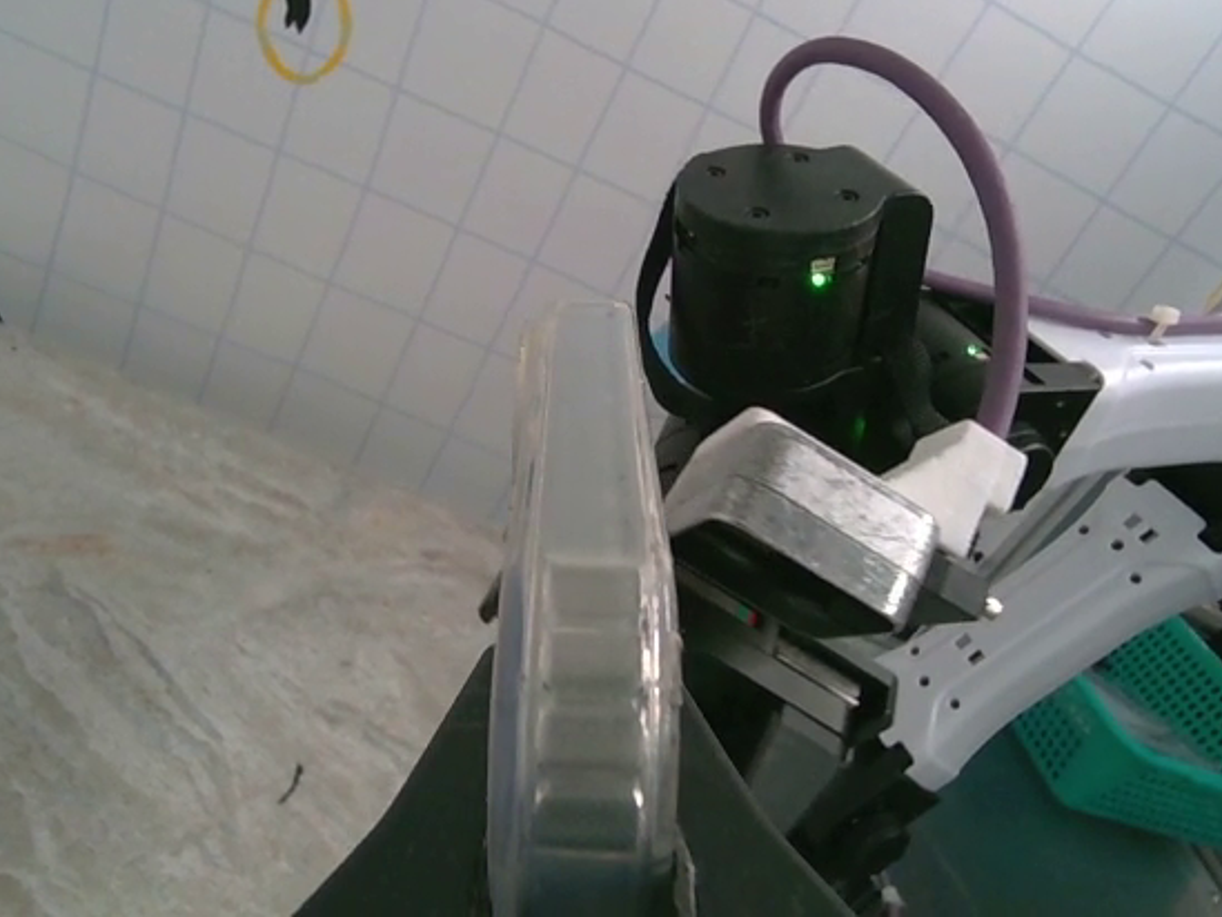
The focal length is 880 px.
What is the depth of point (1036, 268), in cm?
69.6
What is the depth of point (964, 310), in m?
0.319
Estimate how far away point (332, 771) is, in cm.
48.2
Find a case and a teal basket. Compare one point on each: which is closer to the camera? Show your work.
Case: at (584, 608), depth ≈ 6.4 cm
Teal basket: at (1163, 728), depth ≈ 82.6 cm
Depths: 6.4 < 82.6
Answer: case
